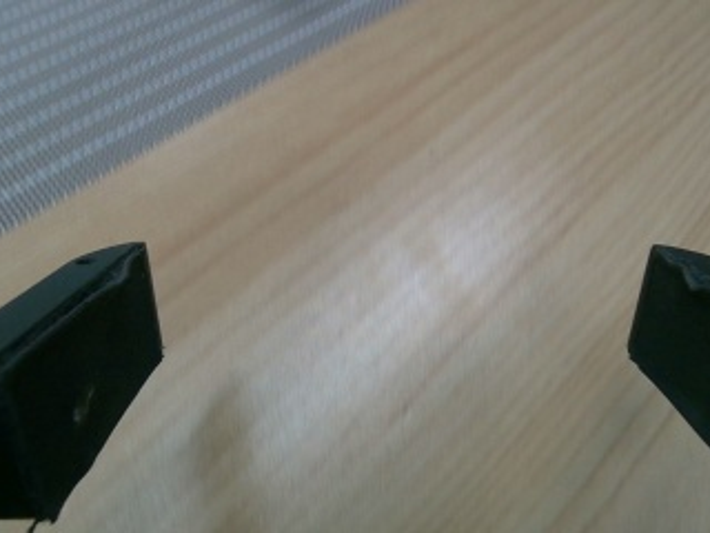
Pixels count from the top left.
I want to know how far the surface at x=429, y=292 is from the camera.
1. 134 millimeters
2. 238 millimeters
1
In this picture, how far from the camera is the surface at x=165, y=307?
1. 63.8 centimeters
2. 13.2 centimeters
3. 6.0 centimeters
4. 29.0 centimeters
2
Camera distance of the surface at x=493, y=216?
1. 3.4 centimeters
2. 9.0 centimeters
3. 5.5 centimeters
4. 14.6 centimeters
4
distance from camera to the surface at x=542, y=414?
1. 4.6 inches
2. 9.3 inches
1
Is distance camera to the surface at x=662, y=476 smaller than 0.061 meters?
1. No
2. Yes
1
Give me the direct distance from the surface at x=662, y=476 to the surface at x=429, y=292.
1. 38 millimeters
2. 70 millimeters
2
